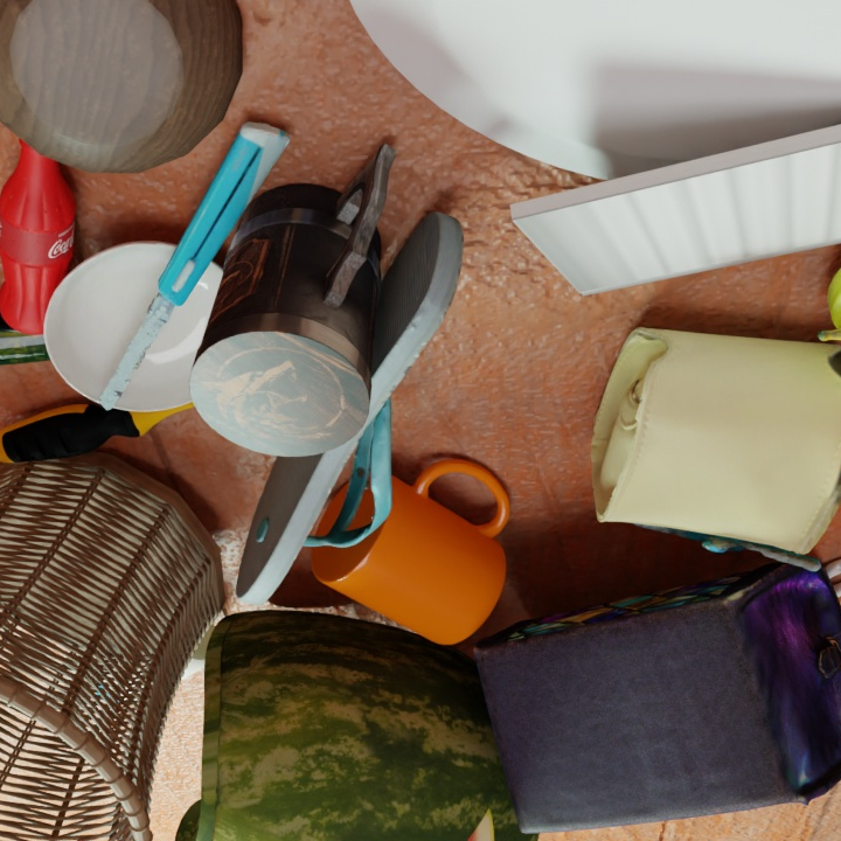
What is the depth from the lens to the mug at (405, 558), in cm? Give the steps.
Opposite edges: (310, 553), (505, 553)
Real size parallel to the image plane: about 12.1 cm
Size in the image = 505 - 310 = 195 px
Focal length: about 1070 px
Distance = focal length * real size / size in the image = 1070 * 12.1 / 195 = 66.4 cm
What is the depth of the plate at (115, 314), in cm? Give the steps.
Opposite edges: (44, 324), (207, 324)
Real size parallel to the image plane: about 8.5 cm
Size in the image = 207 - 44 = 163 px
Distance = focal length * real size / size in the image = 1070 * 8.5 / 163 = 55.8 cm
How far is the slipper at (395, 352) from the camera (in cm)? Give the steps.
Opposite edges: (457, 220), (239, 596)
Real size parallel to the image plane: about 23.5 cm
Size in the image = sqrt((457 - 239)^2 + (596 - 220)^2) = 435 px
Distance = focal length * real size / size in the image = 1070 * 23.5 / 435 = 57.8 cm
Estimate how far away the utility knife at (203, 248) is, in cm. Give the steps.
Opposite edges: (272, 126), (98, 400)
Real size parallel to the image plane: about 16.0 cm
Size in the image = sqrt((272 - 98)^2 + (400 - 126)^2) = 325 px
Distance = focal length * real size / size in the image = 1070 * 16.0 / 325 = 52.7 cm
